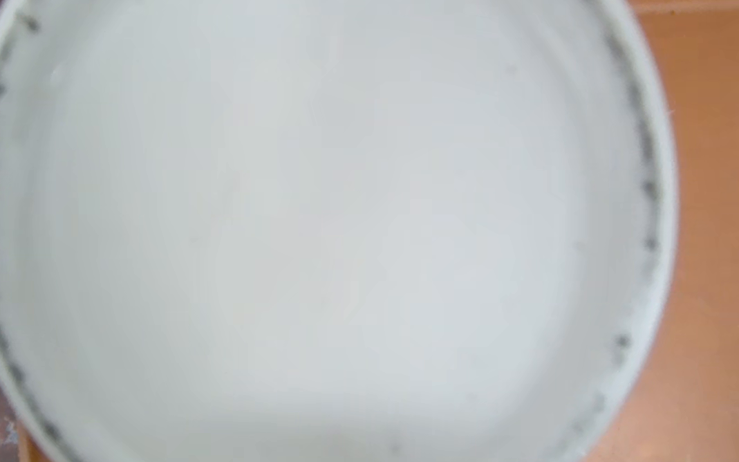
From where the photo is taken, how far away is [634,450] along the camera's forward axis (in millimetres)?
148

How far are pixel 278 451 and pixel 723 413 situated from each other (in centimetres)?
14.0

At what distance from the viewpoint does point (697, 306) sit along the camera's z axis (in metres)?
0.145

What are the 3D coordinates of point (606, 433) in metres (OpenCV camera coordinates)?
(0.065, 0.053, 0.147)

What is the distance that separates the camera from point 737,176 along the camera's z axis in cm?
14.2

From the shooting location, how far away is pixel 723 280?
145mm

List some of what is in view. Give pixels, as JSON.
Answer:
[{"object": "round white ceramic mug", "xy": [317, 197]}]

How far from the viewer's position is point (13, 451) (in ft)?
0.425

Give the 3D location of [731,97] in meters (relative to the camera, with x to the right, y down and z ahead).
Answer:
(0.095, -0.034, 0.139)

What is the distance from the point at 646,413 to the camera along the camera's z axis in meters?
0.147

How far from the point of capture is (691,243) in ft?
0.468

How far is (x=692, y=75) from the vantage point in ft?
0.450
